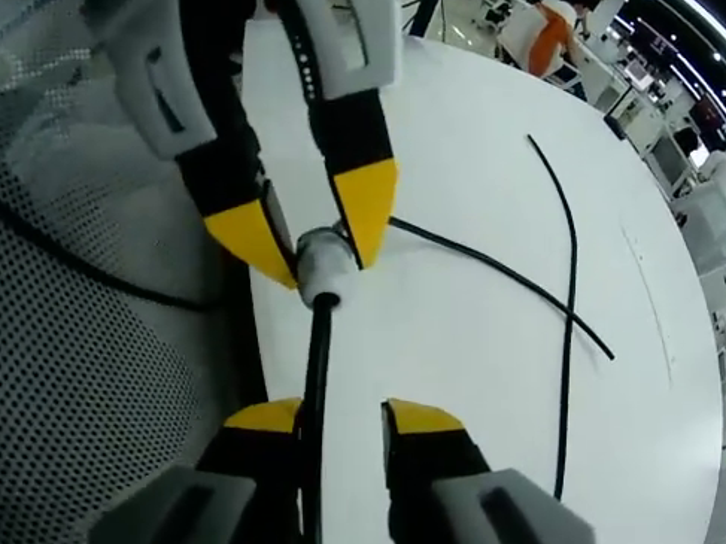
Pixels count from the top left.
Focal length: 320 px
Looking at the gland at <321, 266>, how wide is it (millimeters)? 20
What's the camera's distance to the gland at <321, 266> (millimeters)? 107
